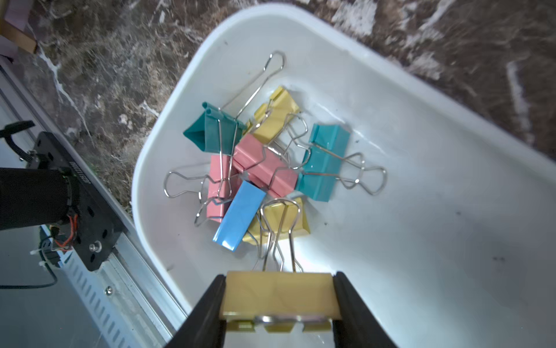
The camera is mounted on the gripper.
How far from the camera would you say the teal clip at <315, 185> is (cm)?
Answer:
I'd say 13.8 centimetres.
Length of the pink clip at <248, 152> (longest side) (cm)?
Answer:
Looks like 5.1 centimetres.
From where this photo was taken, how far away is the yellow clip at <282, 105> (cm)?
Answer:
14.7 centimetres, roughly.
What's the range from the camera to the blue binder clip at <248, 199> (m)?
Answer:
Depth: 0.147 metres.
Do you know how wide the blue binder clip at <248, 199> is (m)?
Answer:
0.019 metres, roughly.
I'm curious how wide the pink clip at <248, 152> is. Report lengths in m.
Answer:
It measures about 0.027 metres.
